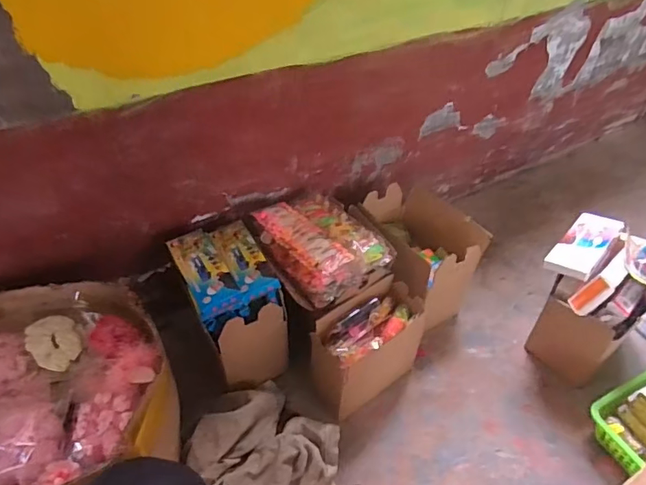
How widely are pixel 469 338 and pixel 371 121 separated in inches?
20.36

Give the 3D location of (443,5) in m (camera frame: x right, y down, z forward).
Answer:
(0.234, -0.458, 0.932)

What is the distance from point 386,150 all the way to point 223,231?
0.441 meters

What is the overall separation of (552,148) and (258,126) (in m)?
1.141

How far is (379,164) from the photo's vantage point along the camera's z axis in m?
1.132

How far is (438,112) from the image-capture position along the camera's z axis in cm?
112.9

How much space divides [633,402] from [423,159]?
2.214 feet

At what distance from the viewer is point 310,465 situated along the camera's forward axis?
30.20 inches

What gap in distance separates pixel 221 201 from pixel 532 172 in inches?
39.87

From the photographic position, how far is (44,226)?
29.86 inches

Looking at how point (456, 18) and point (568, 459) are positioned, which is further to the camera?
point (456, 18)

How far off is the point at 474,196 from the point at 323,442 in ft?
2.938

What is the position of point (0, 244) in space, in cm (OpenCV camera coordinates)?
(-49.0, 0.4, 73.1)

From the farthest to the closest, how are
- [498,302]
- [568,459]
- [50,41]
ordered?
[498,302], [568,459], [50,41]

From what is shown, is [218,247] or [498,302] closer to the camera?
[218,247]

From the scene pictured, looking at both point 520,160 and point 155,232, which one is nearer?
point 155,232

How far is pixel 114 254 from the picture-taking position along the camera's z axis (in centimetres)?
86.5

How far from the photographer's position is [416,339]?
0.891 m

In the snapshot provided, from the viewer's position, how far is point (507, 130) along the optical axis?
4.434 feet

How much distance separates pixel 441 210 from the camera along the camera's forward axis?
1.028 metres

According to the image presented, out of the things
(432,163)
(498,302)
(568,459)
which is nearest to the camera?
(568,459)

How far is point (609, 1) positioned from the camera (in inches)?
50.60

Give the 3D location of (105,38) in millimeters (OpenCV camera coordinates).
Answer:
(-294, -276, 650)
